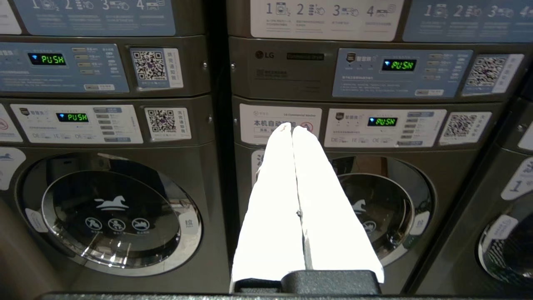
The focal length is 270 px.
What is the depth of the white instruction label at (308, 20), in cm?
51.8
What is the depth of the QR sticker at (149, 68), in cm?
55.9
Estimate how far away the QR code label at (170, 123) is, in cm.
63.6
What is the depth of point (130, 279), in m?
1.02
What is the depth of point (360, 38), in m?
0.54
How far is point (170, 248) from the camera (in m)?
0.94
